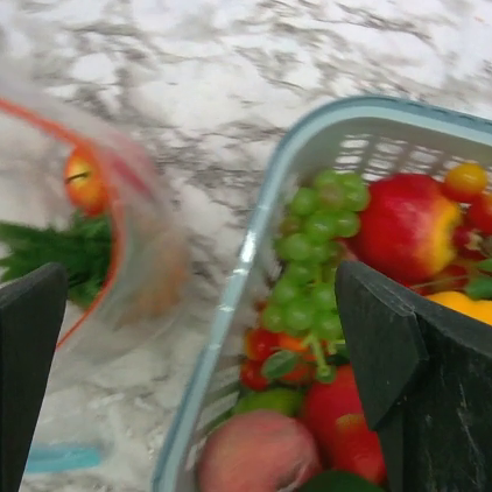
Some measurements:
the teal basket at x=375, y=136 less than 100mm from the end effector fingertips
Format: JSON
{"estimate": false}
